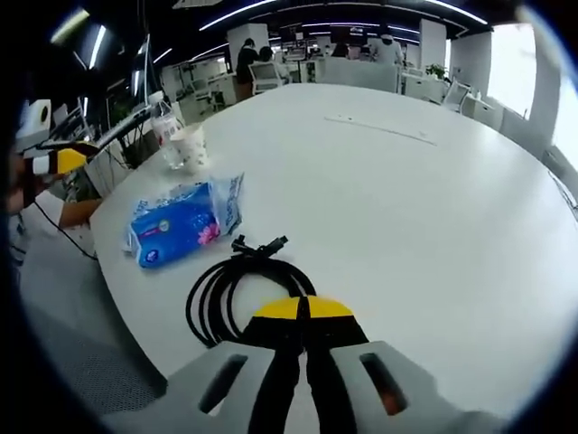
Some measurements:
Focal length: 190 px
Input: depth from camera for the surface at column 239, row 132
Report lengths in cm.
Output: ~43.7 cm
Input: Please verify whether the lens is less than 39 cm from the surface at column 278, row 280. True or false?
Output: true
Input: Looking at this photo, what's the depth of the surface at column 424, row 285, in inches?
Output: ~5.8 in
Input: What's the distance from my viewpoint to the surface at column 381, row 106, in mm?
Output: ~543 mm
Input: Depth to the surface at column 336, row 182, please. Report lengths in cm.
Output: ~26.4 cm
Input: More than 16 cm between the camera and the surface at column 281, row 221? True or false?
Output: true
